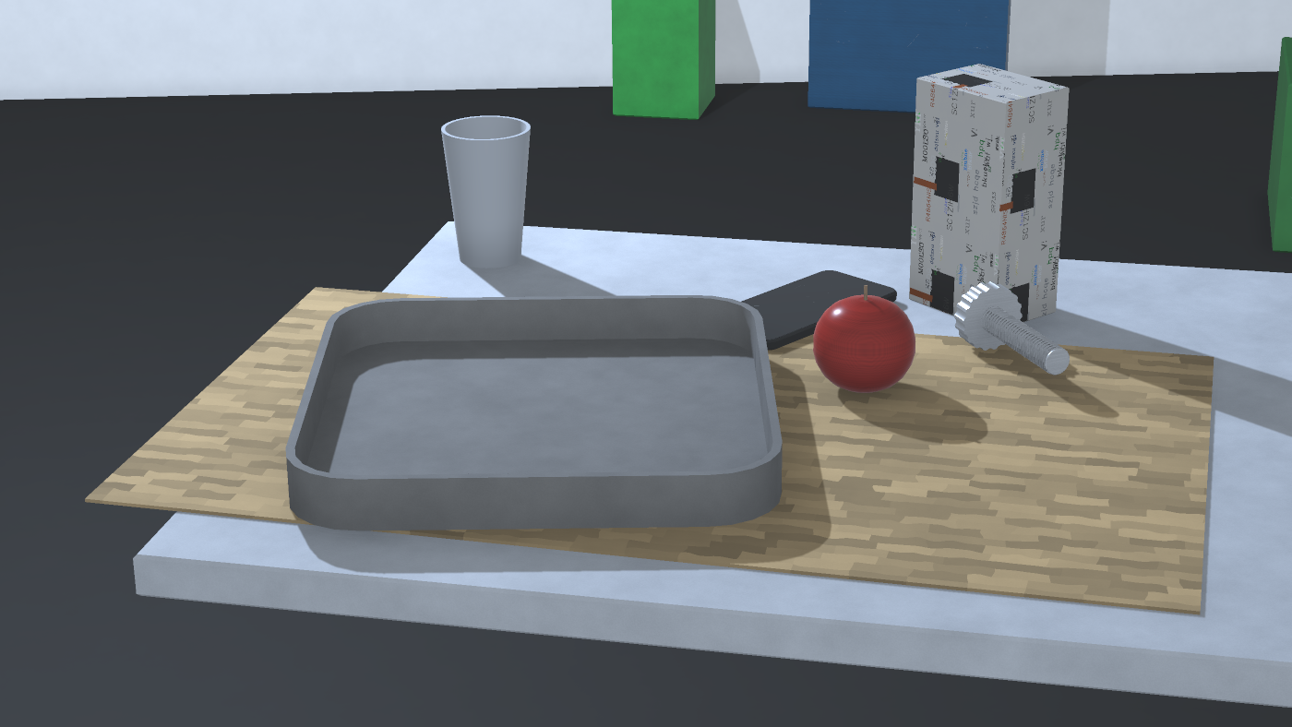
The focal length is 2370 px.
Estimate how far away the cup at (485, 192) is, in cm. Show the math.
True size ≈ 12.4 cm
Opposite edges: (485, 115), (485, 268)
Size in pixels = 268 - 115 = 153 px
Distance = focal length * true size / size in pixels = 2370 * 12.4 / 153 = 192.1 cm
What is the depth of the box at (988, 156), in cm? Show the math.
True size ≈ 16.0 cm
Opposite edges: (981, 282), (993, 67)
Size in pixels = sqrt((993 - 981)^2 + (282 - 67)^2) = 215 px
Distance = focal length * true size / size in pixels = 2370 * 16.0 / 215 = 176.4 cm
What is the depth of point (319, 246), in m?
4.109
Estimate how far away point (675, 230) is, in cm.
417.8
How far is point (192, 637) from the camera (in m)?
2.788
